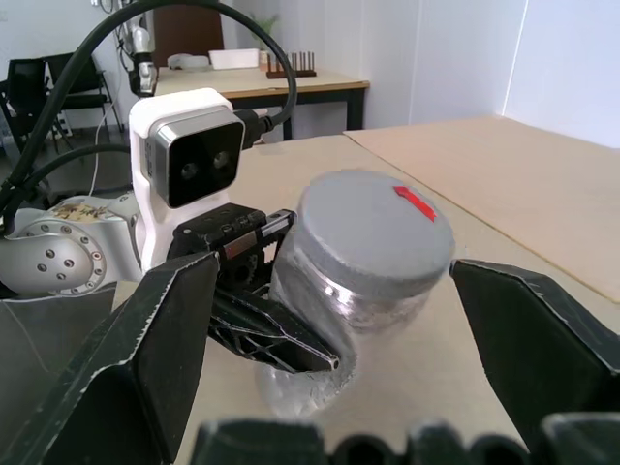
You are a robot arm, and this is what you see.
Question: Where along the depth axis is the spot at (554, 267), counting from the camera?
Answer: 366 mm

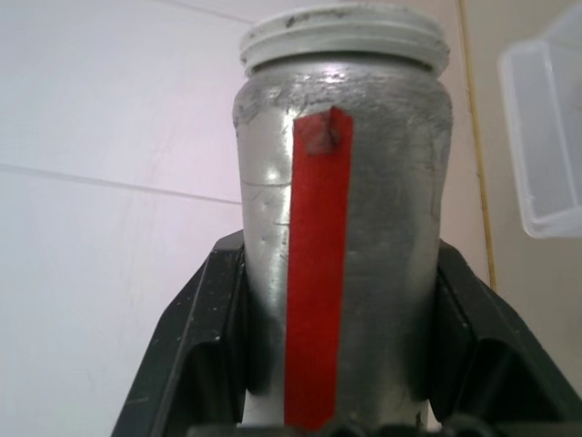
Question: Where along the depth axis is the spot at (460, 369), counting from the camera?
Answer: 61 mm

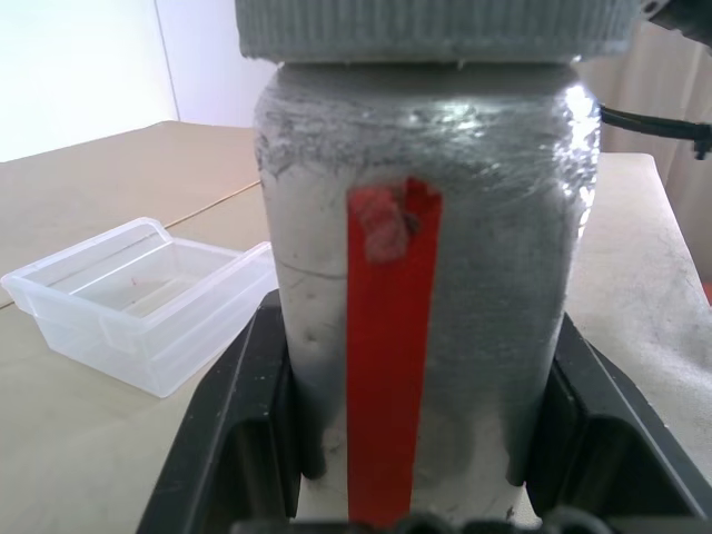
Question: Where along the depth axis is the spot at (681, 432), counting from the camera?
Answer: 175 mm

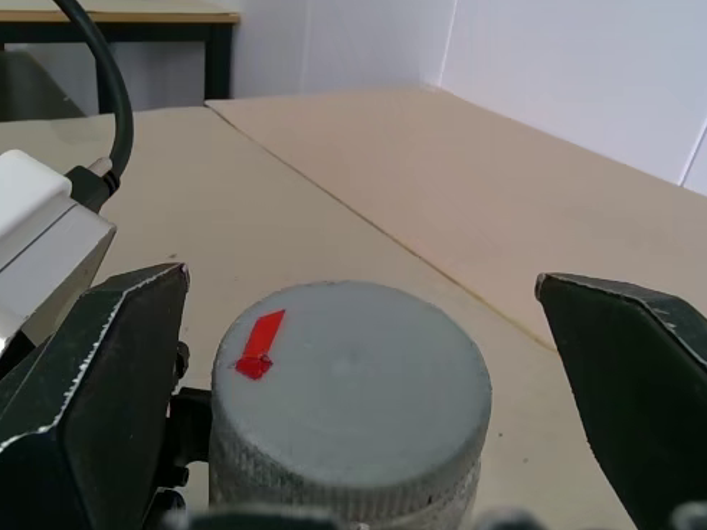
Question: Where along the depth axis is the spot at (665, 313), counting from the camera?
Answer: 76 mm

